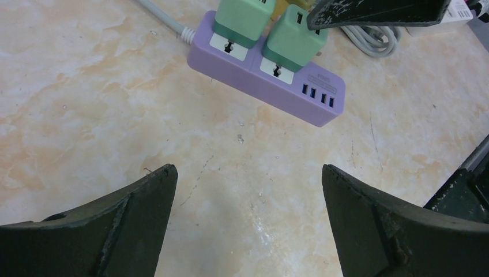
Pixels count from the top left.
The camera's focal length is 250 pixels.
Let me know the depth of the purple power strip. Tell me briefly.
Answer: Around 24.0 centimetres.
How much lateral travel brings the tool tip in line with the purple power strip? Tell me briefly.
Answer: 6.5 centimetres to the right, more or less.
